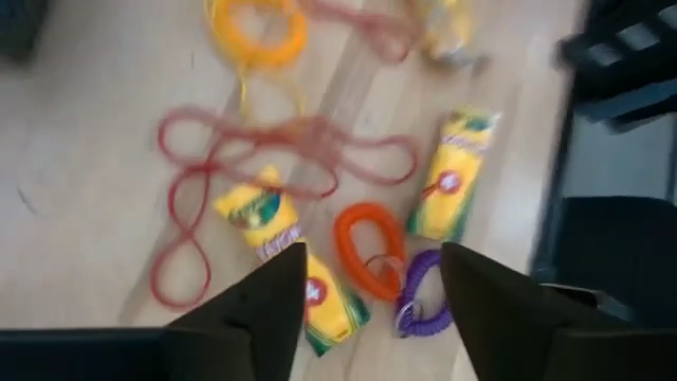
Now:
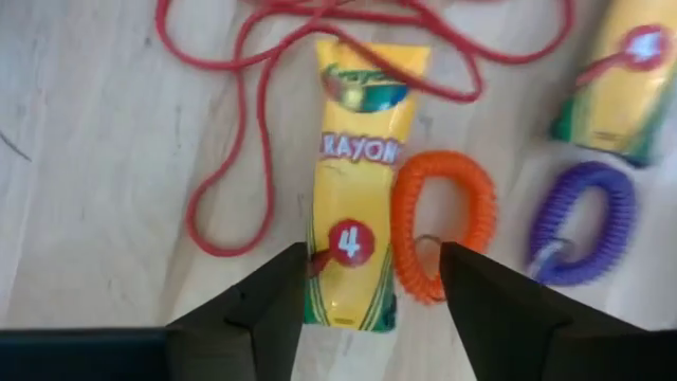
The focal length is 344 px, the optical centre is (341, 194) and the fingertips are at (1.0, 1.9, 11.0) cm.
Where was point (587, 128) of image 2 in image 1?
[424, 225]
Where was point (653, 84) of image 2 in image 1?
[455, 201]
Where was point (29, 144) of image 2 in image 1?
[39, 200]
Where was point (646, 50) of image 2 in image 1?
[450, 183]
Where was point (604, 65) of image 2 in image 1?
[431, 189]
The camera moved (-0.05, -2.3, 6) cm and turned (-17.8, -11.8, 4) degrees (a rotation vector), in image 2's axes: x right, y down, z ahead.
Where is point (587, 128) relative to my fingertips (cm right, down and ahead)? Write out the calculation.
Match in image 1: (424, 225)
Lens distortion: small
Without the rotation = (424, 225) rotated by (17.8, 11.8, -4) degrees = (506, 105)
Parallax in x = 506 - 587 = -81 px
Pixels from centre = 506 - 341 = 165 px
Depth = (focal length × move right - pixels from centre × move ahead) / parallax = (344 × (-0.05) - 165 × 6) / (-81) = (-17.2 - 990) / (-81) = -1007.2 / (-81) = 12.4 cm
Right of the camera ≈ 9.0 cm
Down from the camera ≈ -2.4 cm
Offset = (right, down, depth) - fingertips = (9.0, -2.4, 12.4) - (1.0, 1.9, 11.0) = (8.0, -4.3, 1.4) cm
Between the fingers? no
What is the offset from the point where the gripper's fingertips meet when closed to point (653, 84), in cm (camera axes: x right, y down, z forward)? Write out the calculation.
Match in image 1: (455, 201)
Lens distortion: small
Without the rotation = (455, 201) rotated by (17.8, 11.8, -4) degrees = (546, 74)
Parallax in x = 546 - 653 = -107 px
Pixels from centre = 546 - 341 = 205 px
Depth = (focal length × move right - pixels from centre × move ahead) / parallax = (344 × (-0.05) - 205 × 6) / (-107) = (-17.2 - 1230) / (-107) = -1247.2 / (-107) = 11.7 cm
Right of the camera ≈ 10.8 cm
Down from the camera ≈ -3.8 cm
Offset = (right, down, depth) - fingertips = (10.8, -3.8, 11.7) - (1.0, 1.9, 11.0) = (9.8, -5.7, 0.7) cm
Between the fingers? no
